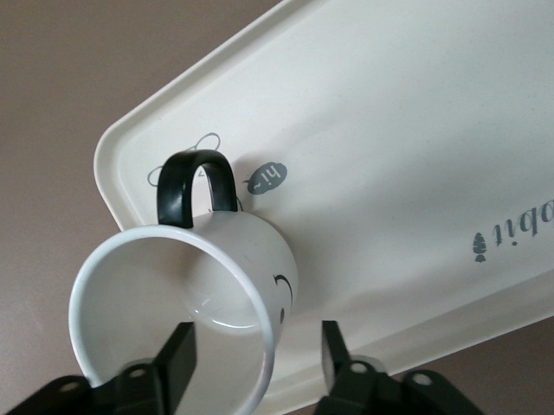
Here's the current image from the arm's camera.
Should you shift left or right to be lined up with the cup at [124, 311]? Hmm, left.
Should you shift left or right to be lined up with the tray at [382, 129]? Hmm, right.
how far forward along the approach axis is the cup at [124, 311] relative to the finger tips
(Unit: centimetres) 0.7 centimetres forward.
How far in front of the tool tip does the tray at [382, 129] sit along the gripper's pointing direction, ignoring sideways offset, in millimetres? It's 36 millimetres.
